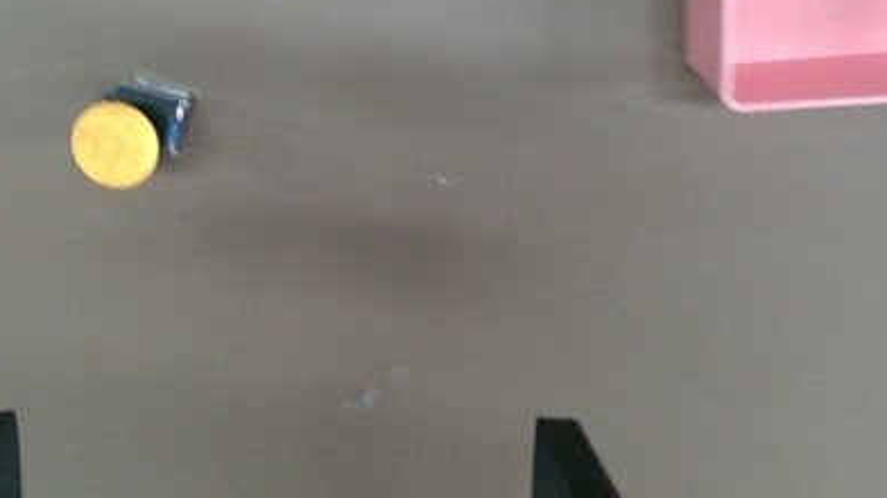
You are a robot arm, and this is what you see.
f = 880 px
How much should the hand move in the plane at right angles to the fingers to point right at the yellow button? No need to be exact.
0.09 m to the left, 0.02 m up
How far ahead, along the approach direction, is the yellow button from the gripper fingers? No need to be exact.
about 0.24 m
